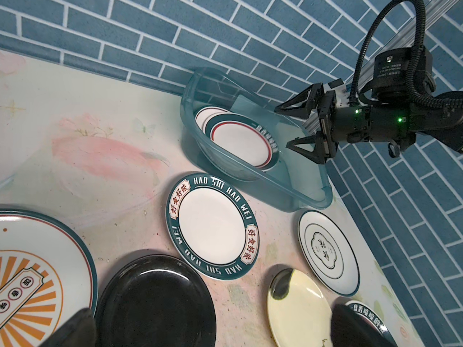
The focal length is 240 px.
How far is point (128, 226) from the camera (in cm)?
34.8
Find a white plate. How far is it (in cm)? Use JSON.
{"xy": [325, 245], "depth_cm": 56.6}
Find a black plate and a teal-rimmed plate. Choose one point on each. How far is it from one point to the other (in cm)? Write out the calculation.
Black plate: at (155, 311), depth ~ 30.1 cm
Teal-rimmed plate: at (210, 217), depth ~ 42.9 cm
Offset in the image plane ~ 11.1 cm
Depth offset = 42.9 - 30.1 = 12.8 cm
Distance = sqrt(offset in the image plane**2 + depth offset**2) = sqrt(11.1**2 + 12.8**2) = 16.9 cm
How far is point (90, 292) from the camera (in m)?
0.27
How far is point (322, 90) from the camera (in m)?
0.42
